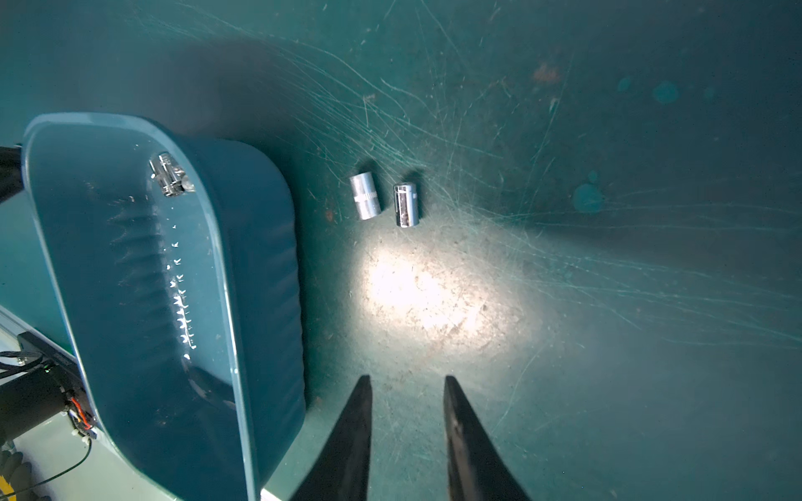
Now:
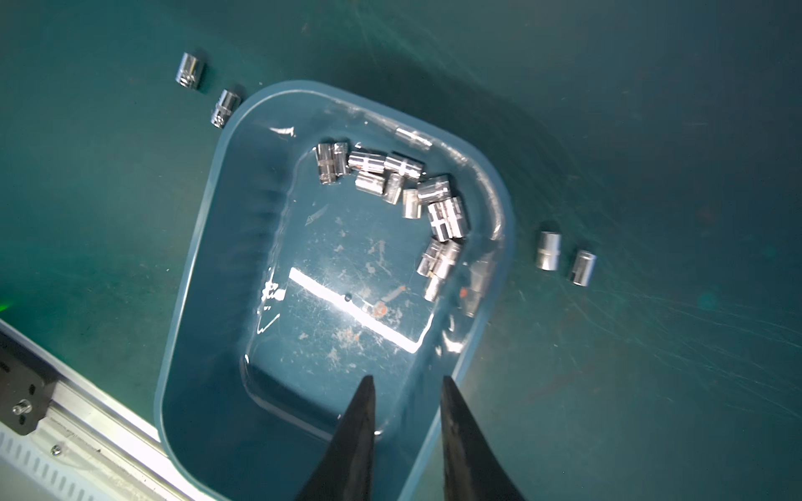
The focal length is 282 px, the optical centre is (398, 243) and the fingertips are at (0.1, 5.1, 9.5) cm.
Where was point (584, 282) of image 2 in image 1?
[411, 222]
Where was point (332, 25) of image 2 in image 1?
[131, 43]
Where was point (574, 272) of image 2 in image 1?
[398, 212]
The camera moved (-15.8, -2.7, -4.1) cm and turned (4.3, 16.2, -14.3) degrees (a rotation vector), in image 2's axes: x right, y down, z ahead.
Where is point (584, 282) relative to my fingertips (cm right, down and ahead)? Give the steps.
Same point in image 1: (411, 222)
Lens distortion: small
Corrected for the turn = (411, 222) rotated by (-4.3, -16.2, 14.3) degrees = (333, 237)
Disparity in x = 333 - 584 = -251 px
Pixels from centre = 333 - 398 = -65 px
Depth = (focal length * move right - pixels from centre * move ahead) / disparity = (282 * (-15.8) - (-65) * (-4.1)) / (-251) = (-4455.6 - 266.5) / (-251) = -4722.1 / (-251) = 18.8 cm
Right of the camera = (x - centre x) * depth / focal length = (584 - 398) * 18.8 / 282 = 12.4 cm
Down from the camera = (y - centre y) * depth / focal length = (282 - 243) * 18.8 / 282 = 2.6 cm
Offset = (right, down, depth) - fingertips = (12.4, 2.6, 18.8) - (0.1, 5.1, 9.5) = (12.3, -2.5, 9.3) cm
Between the fingers? no
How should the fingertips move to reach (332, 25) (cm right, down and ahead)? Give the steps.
Same point in image 1: (131, 43)
Lens distortion: small
Corrected for the turn = (131, 43) rotated by (-4.3, -16.2, 14.3) degrees = (37, -77)
Disparity in x = 37 - 332 = -295 px
Pixels from centre = 37 - 398 = -361 px
Depth = (focal length * move right - pixels from centre * move ahead) / disparity = (282 * (-15.8) - (-361) * (-4.1)) / (-295) = (-4455.6 - 1480.1) / (-295) = -5935.7 / (-295) = 20.1 cm
Right of the camera ≈ -4.7 cm
Down from the camera ≈ -14.5 cm
Offset = (right, down, depth) - fingertips = (-4.7, -14.5, 20.1) - (0.1, 5.1, 9.5) = (-4.8, -19.6, 10.6) cm
Between the fingers? no
